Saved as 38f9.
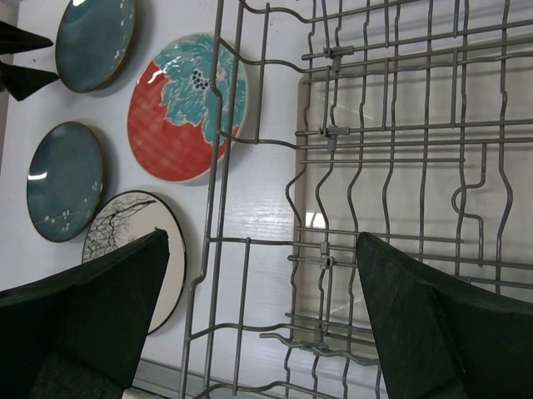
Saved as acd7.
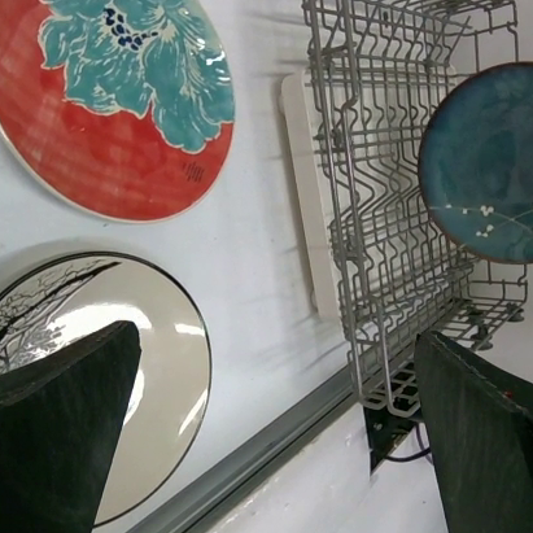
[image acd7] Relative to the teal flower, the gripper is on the right.
